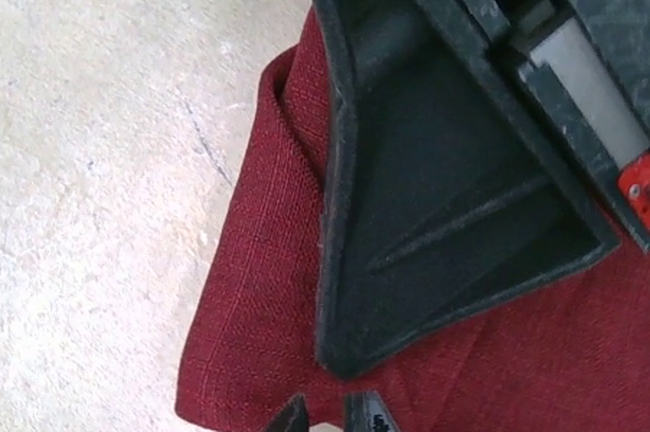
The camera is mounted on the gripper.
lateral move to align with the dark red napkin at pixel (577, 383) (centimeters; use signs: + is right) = 7
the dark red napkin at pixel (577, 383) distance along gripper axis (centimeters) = 3
